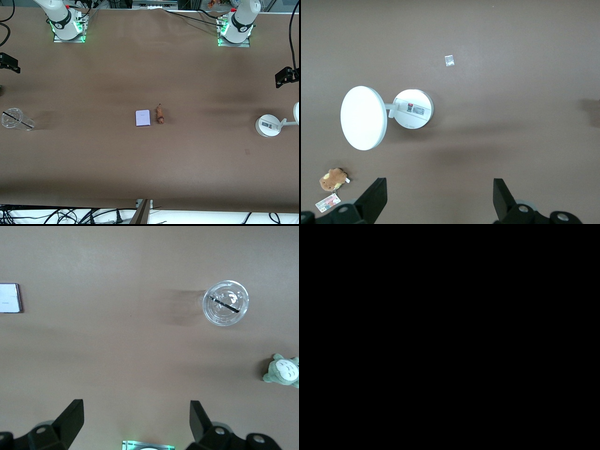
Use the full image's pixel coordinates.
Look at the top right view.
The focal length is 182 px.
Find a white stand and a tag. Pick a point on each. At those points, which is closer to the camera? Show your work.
White stand: pixel (411, 108), depth ≈ 53.3 cm
Tag: pixel (328, 202), depth ≈ 62.1 cm
Comparison: 53.3 < 62.1
Closer to the camera: white stand
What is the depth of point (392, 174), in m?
0.598
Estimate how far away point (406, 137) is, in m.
0.578
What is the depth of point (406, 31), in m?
0.533
